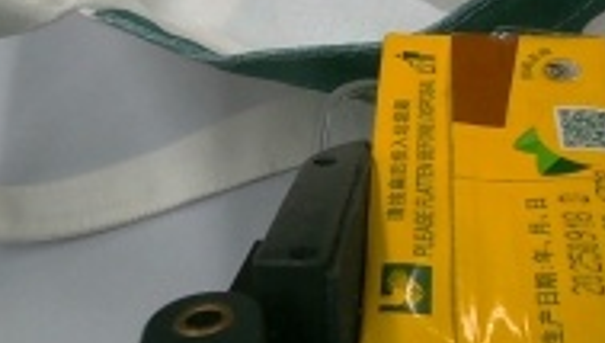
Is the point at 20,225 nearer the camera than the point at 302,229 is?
Nope
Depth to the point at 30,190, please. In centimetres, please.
24.5
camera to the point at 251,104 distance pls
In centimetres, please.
25.4
